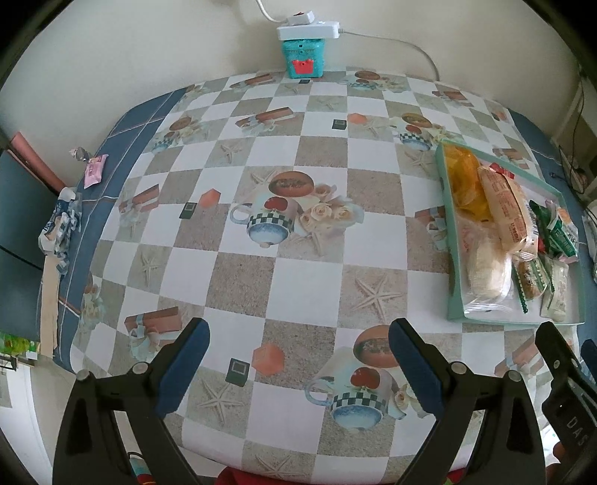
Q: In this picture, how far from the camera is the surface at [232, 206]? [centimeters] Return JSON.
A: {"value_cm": 25.8}
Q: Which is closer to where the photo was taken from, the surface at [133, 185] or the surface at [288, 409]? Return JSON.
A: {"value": "surface at [288, 409]"}
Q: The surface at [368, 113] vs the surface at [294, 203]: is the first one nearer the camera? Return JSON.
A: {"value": false}
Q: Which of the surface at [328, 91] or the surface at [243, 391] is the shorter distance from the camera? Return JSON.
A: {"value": "surface at [243, 391]"}
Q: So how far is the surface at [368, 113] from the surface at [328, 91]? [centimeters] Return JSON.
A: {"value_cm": 9.7}
